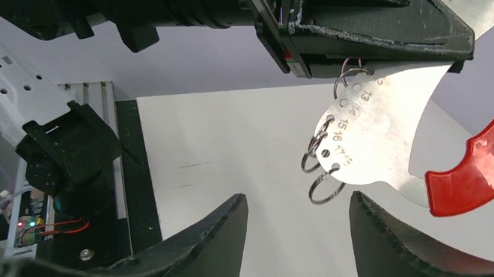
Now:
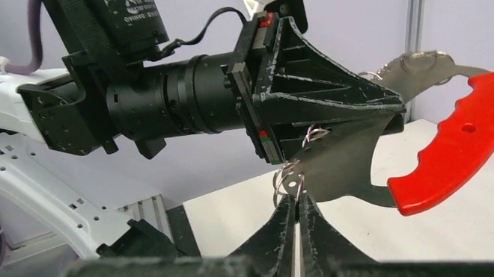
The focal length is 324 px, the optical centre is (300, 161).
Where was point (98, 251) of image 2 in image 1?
[25, 127]
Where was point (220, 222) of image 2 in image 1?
[177, 130]
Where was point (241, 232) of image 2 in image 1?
[198, 146]
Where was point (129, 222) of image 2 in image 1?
[70, 104]
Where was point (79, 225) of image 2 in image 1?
[3, 91]
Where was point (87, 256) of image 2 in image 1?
[8, 129]
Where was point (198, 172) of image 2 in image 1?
[163, 70]
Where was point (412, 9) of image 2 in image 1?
out of view
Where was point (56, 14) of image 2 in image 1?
moved
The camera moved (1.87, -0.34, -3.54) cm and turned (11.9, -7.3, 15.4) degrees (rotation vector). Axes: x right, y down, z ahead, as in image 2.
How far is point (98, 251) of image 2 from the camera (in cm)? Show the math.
Same point in image 1: (25, 127)
Lens distortion: small
Without the rotation = (25, 127) rotated by (-11.9, 7.3, -15.4) degrees = (94, 258)
Parallax in y = 258 - 251 = 7 px, too small to triangulate
Depth ~ 37.4 cm
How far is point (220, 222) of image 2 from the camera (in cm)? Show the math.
Same point in image 1: (177, 130)
Lens distortion: small
Without the rotation = (177, 130) rotated by (-11.9, 7.3, -15.4) degrees = (226, 224)
Parallax in x = 226 - 220 = 6 px, too small to triangulate
Depth ~ 63.1 cm
